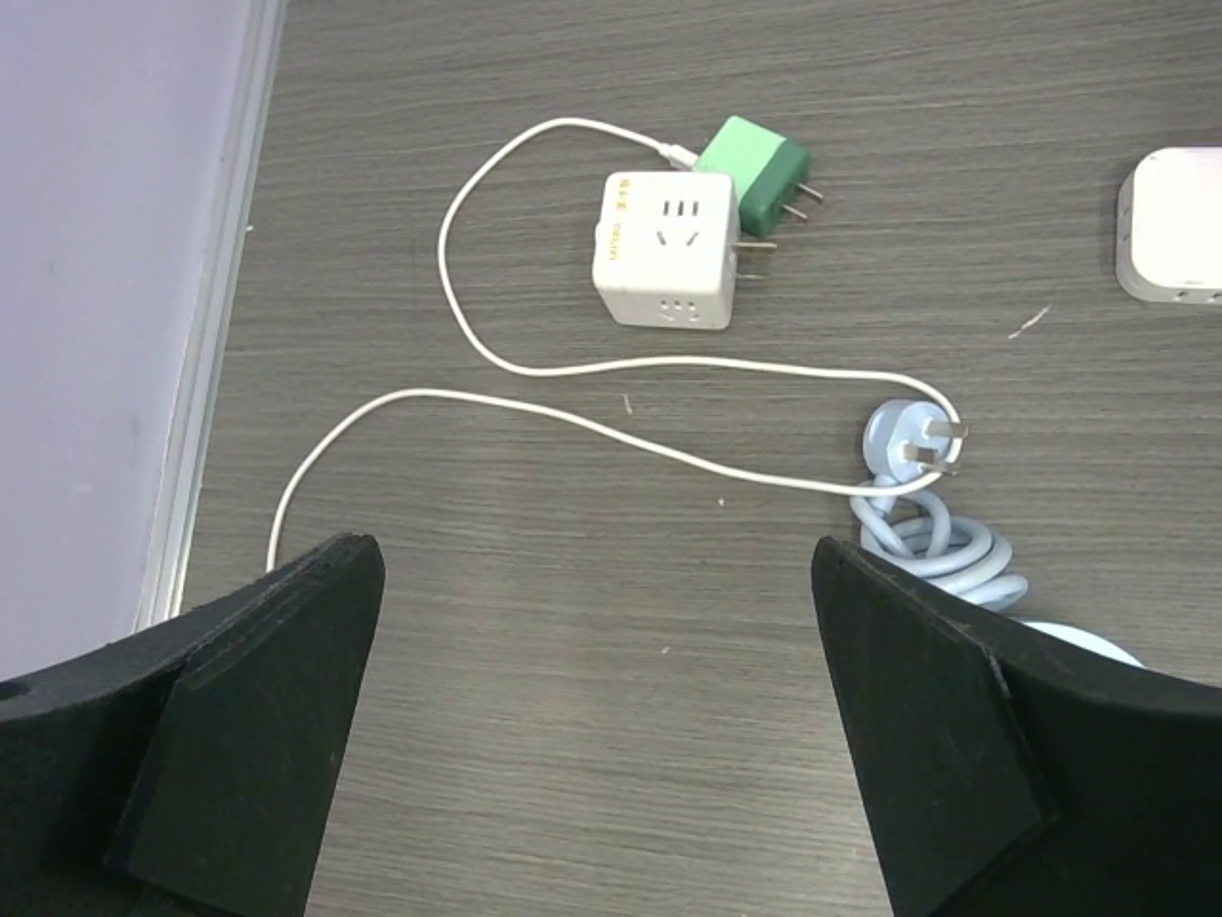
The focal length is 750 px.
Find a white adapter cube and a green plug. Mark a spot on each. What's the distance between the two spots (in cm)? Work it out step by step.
White adapter cube: pixel (669, 224), depth ≈ 32.0 cm
Green plug: pixel (766, 163), depth ≈ 34.8 cm
Difference in the image plane ≈ 6.1 cm
Depth difference = 34.8 - 32.0 = 2.8 cm
Distance = √(difference in the image plane² + depth difference²) = √(6.1² + 2.8²) = 6.7 cm
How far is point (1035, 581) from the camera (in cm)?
31.3
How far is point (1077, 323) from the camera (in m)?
0.329
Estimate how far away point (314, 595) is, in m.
0.115
